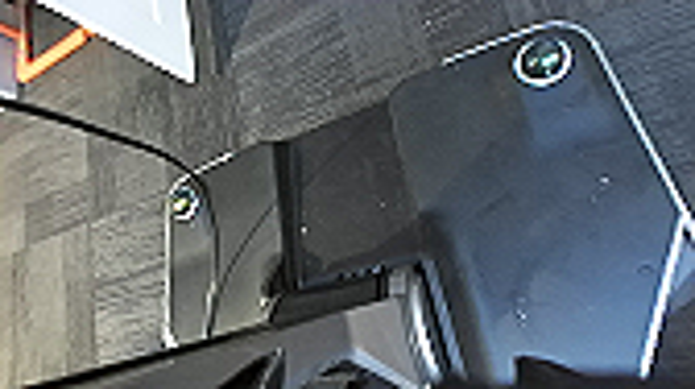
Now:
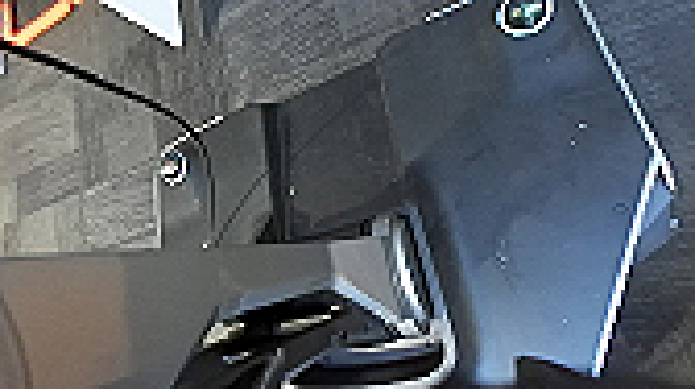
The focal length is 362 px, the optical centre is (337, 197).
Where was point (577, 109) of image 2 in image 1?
[598, 163]
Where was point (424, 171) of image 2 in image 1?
[439, 220]
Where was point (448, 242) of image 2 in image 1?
[466, 296]
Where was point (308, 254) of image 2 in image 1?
[325, 328]
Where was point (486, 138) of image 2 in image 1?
[503, 189]
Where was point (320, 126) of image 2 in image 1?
[332, 166]
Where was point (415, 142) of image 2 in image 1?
[430, 190]
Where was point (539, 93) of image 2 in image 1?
[558, 144]
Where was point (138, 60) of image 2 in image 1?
[151, 92]
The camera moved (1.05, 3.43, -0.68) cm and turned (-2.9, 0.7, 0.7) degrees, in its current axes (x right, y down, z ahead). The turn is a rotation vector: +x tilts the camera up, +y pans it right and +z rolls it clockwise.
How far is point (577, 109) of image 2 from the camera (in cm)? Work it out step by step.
Same point in image 1: (598, 163)
Lens distortion: small
Without the rotation = (598, 163) rotated by (2.9, -0.7, -0.7) degrees = (592, 142)
Parallax in y = 142 - 109 = 33 px
Pixels from centre = 142 - 197 = -55 px
Depth = (focal length · move down - pixels from centre · move ahead) / parallax = (362 · 3.43 - (-55) · (-0.68)) / 33 = (1241.66 - 37.4) / 33 = 1204.26 / 33 = 36.5 cm
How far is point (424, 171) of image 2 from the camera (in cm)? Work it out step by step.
Same point in image 1: (439, 220)
Lens distortion: small
Without the rotation = (439, 220) rotated by (2.9, -0.7, -0.7) degrees = (434, 200)
Parallax in y = 200 - 171 = 29 px
Pixels from centre = 200 - 197 = 3 px
Depth = (focal length · move down - pixels from centre · move ahead) / parallax = (362 · 3.43 - 3 · (-0.68)) / 29 = (1241.66 - (-2.04)) / 29 = 1243.7 / 29 = 42.9 cm
